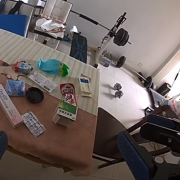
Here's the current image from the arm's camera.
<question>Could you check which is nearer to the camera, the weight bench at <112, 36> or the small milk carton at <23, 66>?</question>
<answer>the small milk carton</answer>
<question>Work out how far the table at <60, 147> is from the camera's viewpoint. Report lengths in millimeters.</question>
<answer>521 millimeters</answer>
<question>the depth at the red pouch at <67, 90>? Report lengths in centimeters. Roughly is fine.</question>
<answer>72 centimeters</answer>
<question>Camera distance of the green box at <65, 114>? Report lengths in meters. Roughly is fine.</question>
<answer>0.54 meters</answer>
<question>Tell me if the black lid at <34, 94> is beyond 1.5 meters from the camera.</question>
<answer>no</answer>
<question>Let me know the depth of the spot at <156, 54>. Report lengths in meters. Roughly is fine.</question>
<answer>2.80 meters</answer>
